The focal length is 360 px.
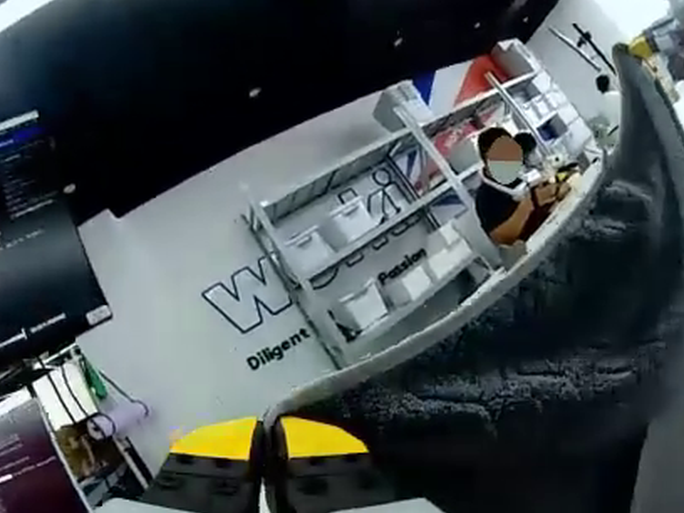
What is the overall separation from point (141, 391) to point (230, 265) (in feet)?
4.004

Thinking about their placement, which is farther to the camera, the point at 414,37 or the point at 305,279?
the point at 414,37

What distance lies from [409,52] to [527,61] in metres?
2.171

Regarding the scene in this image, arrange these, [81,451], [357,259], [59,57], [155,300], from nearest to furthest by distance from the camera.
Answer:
1. [59,57]
2. [81,451]
3. [155,300]
4. [357,259]

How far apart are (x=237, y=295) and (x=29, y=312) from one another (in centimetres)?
243.2

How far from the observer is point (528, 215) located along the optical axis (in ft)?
4.962

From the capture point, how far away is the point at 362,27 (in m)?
2.632

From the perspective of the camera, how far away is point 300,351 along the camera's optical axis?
267.1 cm

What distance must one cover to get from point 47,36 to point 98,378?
2.063 m

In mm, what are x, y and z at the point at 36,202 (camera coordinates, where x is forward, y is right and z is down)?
(317, -380, -71)

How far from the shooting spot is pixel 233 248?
9.004 ft

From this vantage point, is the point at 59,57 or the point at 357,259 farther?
the point at 357,259

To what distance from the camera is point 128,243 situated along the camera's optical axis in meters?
2.426

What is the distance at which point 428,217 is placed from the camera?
3.257 m

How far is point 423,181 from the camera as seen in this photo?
330.8cm

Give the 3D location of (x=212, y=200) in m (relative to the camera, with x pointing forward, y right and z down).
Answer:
(2.806, -1.084, -0.477)

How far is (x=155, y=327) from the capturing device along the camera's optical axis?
235.8 cm
